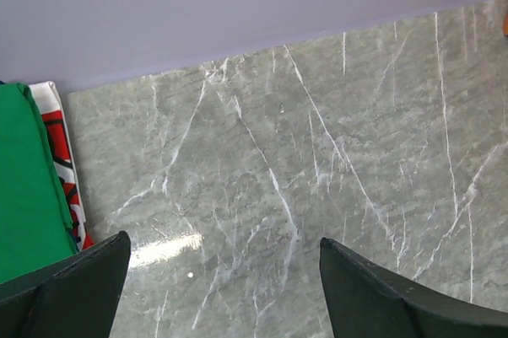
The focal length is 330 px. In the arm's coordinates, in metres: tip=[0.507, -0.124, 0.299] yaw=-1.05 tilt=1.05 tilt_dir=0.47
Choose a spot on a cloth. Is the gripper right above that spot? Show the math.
Cloth: pixel (21, 222)
Spot straight below the gripper: (213, 254)
Offset right in the image ≈ -0.196 m
Offset up in the image ≈ 0.026 m
Image right, in the arm's axes = (cos(yaw), sin(yaw)) = (cos(-1.05), sin(-1.05)) = (0.498, -0.867)
Image up, in the arm's axes = (-sin(yaw), cos(yaw)) = (0.867, 0.498)
Move = offset right · image right + offset up · image up = -0.196 · (0.498, -0.867) + 0.026 · (0.867, 0.498) = (-0.075, 0.183) m
Target = tip + move = (0.507, -0.124) + (-0.075, 0.183) = (0.432, 0.059) m
Length of the move = √((-0.075)² + 0.183²) = 0.198 m
Lined up (within 0.02 m)? 0.198 ≥ 0.02, so no
